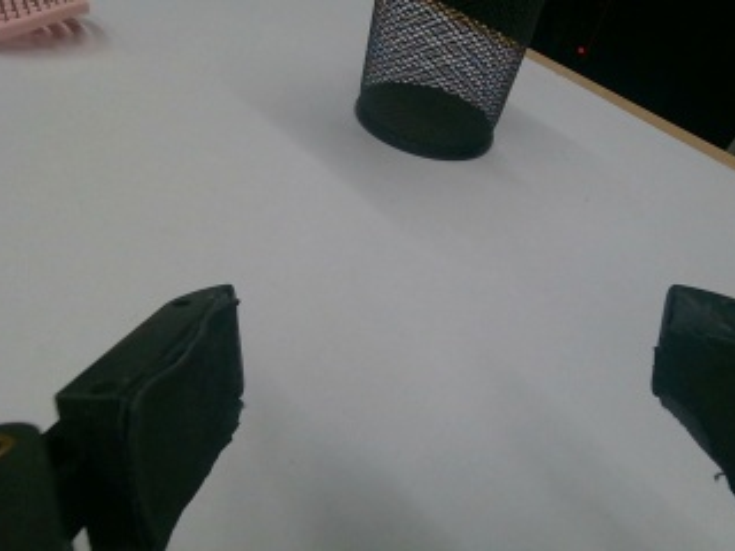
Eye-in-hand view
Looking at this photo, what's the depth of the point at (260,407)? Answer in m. 0.145 m
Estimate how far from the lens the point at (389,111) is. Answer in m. 0.263 m
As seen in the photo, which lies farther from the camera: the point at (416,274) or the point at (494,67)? the point at (494,67)
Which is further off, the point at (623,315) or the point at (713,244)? the point at (713,244)
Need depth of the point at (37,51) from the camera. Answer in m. 0.271 m
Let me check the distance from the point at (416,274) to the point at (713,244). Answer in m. 0.177 m
